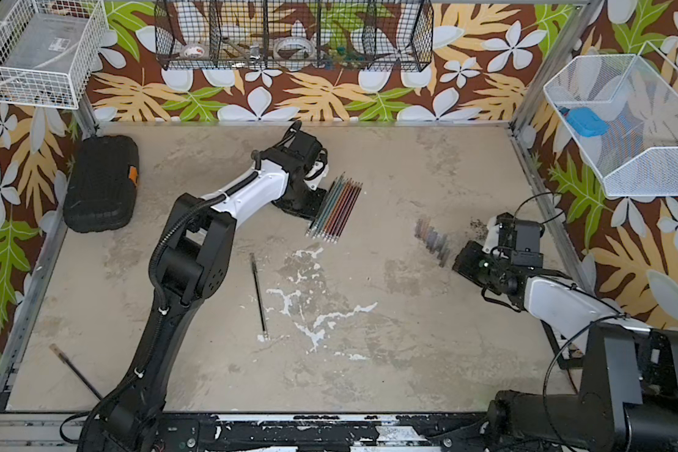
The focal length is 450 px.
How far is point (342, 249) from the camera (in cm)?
99.6
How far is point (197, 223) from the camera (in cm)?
65.1
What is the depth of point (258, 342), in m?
0.867
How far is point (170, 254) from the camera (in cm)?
62.5
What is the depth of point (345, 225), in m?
1.026
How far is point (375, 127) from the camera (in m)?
1.246
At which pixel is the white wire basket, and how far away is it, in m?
(30, 63), 0.830 m
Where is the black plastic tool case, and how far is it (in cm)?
(102, 187), 101.9 cm
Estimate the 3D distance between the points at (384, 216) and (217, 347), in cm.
46.9
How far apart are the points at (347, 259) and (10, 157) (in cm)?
73.5
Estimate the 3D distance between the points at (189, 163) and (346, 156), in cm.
40.7
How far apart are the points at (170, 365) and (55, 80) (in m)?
0.513
